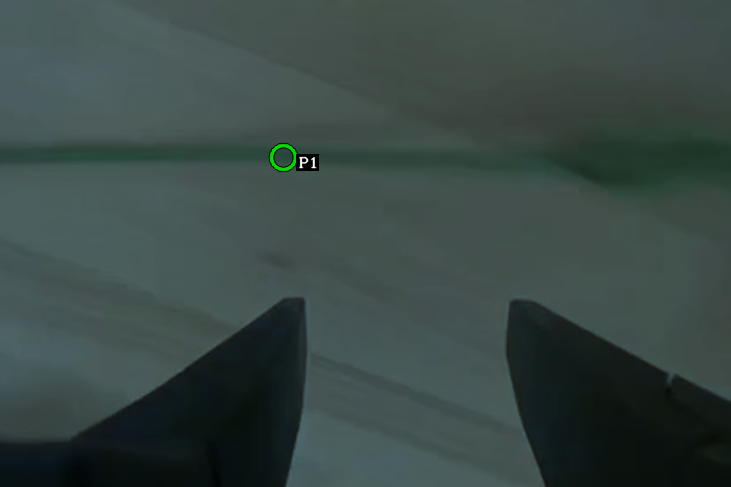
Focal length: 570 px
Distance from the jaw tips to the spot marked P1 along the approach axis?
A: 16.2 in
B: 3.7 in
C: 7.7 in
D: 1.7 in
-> B
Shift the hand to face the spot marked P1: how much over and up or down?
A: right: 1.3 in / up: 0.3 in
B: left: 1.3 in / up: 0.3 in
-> B
